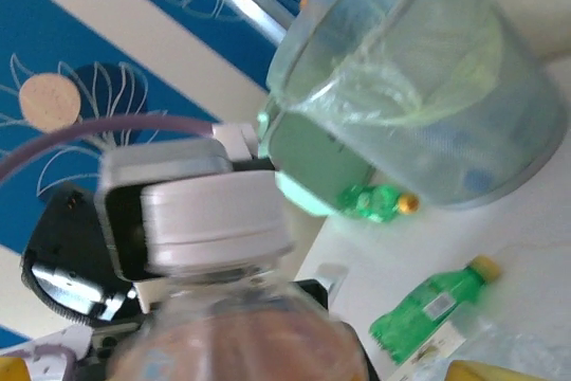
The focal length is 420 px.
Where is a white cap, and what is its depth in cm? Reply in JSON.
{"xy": [207, 222], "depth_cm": 9.2}
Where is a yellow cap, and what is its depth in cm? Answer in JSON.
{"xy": [482, 265], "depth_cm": 47.4}
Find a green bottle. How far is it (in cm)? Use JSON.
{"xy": [400, 331], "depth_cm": 48.1}
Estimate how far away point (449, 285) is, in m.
0.47
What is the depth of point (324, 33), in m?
0.63
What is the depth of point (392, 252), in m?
0.65
